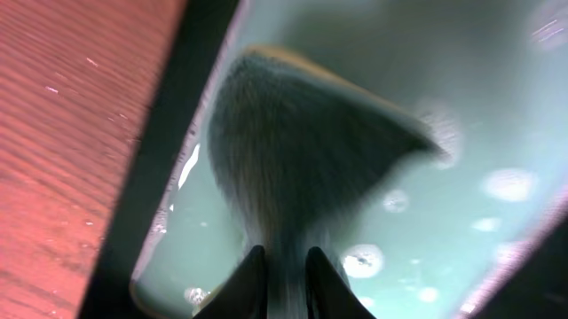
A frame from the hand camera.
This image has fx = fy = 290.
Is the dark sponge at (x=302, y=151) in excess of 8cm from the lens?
yes
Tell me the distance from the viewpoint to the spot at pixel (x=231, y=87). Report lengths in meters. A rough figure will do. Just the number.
0.12
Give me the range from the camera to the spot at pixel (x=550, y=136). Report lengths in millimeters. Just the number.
125
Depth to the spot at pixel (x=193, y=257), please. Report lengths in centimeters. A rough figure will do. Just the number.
16
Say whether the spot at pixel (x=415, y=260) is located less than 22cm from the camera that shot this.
yes
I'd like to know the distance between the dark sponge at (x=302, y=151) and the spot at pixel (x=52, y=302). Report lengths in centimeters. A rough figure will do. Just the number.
19
